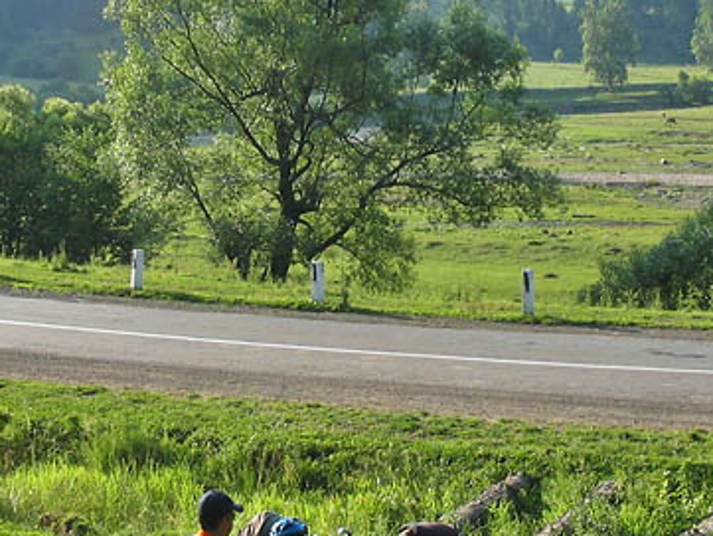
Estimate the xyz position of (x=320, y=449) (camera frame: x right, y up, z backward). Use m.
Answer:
(-0.43, -2.21, -15.16)

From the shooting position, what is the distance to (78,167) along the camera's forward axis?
46670 millimetres

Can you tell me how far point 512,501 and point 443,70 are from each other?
22.6m

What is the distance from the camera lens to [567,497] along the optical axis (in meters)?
13.5

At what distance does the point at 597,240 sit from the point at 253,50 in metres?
30.3

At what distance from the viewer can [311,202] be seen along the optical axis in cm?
3620

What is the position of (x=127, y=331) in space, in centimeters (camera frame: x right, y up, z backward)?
(-416, -114, -2279)

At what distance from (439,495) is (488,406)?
3186 mm

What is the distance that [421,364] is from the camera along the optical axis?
1981cm

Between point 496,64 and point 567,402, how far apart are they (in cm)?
1883

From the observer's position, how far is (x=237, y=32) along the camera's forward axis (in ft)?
114

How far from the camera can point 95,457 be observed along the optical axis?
15534 mm

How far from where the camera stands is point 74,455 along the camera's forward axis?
52.0 feet

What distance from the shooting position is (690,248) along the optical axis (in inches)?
1276

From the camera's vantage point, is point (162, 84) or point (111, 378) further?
point (162, 84)

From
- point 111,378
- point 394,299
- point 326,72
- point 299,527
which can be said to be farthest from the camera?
point 326,72

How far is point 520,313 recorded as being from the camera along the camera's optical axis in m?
24.5

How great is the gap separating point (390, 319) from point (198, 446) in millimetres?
9268

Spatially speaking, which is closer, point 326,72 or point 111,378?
point 111,378

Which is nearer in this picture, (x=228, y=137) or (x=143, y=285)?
(x=143, y=285)

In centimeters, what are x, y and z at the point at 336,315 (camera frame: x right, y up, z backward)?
(-39, -94, -2485)

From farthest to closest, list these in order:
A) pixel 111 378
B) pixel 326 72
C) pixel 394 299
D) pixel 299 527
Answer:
pixel 326 72, pixel 394 299, pixel 111 378, pixel 299 527

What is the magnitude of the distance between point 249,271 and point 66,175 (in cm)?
1366
